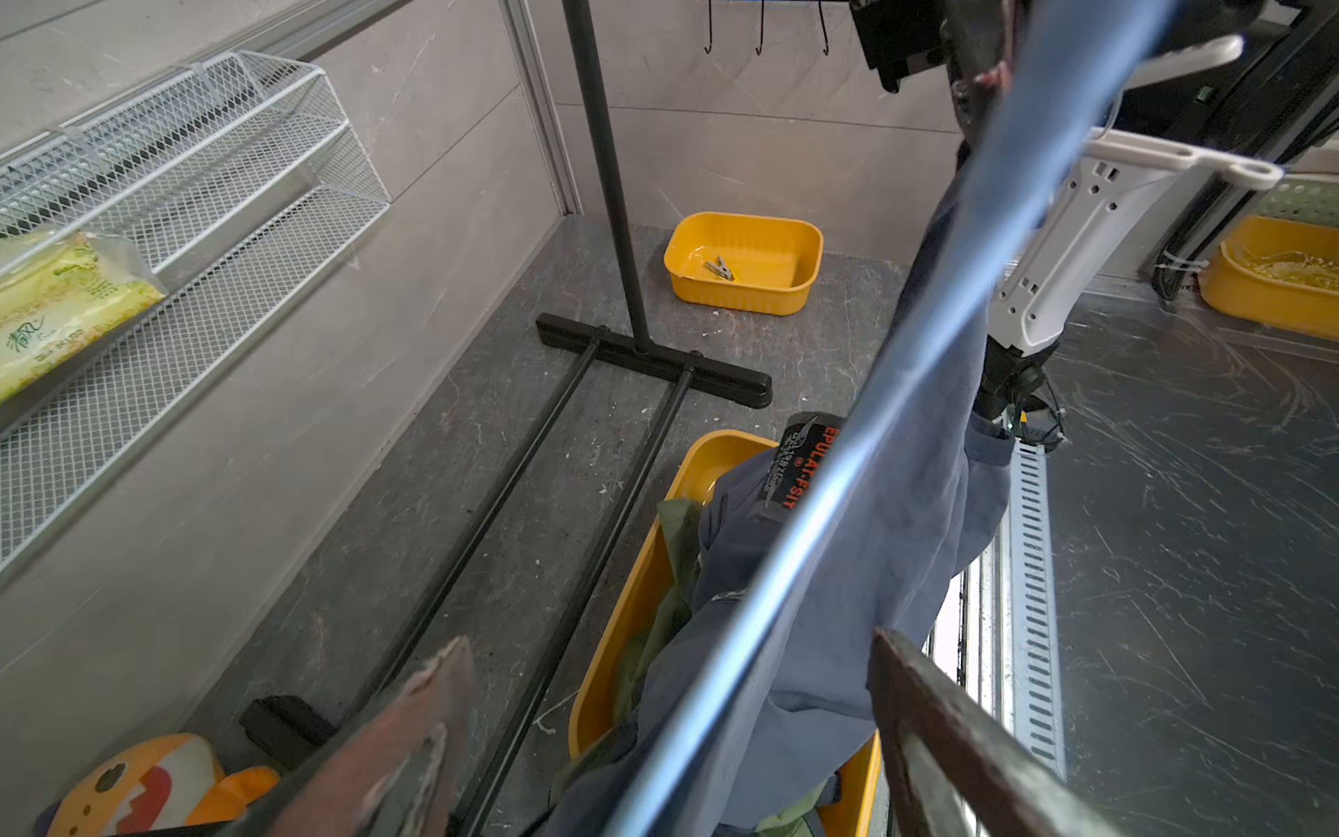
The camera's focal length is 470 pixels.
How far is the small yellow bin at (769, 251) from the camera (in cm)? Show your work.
True size ≈ 25.7 cm
Edges: (666, 251), (818, 271)
Size in the image = √((818 - 666)² + (271 - 251)²) = 153 px
Depth = focal length × true size / size in the image = 470 × 25.7 / 153 = 78.9 cm
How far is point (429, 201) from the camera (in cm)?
69.9
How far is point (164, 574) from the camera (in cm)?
49.4
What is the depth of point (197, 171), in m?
0.413
